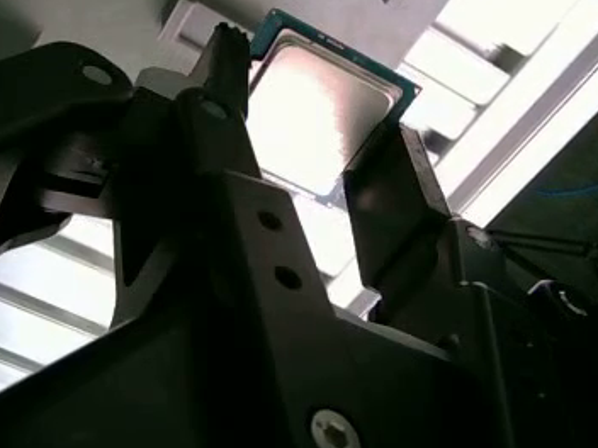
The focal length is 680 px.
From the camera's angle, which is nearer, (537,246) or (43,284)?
(43,284)

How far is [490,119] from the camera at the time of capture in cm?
25.1

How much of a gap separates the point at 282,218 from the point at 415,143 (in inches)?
2.62

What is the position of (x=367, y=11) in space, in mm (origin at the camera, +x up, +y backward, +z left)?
(69, -214, -22)

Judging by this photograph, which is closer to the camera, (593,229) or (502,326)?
(502,326)

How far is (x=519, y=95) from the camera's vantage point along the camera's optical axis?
0.803ft

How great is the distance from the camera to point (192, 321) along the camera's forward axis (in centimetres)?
8.1

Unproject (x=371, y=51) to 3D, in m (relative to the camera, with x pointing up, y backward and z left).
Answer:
(0.058, -0.223, -0.024)

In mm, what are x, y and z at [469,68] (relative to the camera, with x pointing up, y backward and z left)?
(55, -237, -60)

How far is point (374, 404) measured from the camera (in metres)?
0.075

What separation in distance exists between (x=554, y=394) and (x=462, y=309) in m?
0.018

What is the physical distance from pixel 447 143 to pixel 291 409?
0.665ft

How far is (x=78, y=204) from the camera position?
0.114m

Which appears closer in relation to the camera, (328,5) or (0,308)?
(328,5)

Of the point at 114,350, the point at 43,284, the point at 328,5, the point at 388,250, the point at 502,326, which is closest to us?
the point at 114,350

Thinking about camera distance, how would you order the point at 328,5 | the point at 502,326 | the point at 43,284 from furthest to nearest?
the point at 43,284, the point at 328,5, the point at 502,326

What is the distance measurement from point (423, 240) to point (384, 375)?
5.0cm

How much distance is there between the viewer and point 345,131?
0.501 feet

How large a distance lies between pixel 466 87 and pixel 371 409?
0.188 m

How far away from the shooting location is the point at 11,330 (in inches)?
12.24

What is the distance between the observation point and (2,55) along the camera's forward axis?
19.9cm

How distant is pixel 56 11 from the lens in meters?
0.209

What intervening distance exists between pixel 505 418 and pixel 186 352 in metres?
0.038
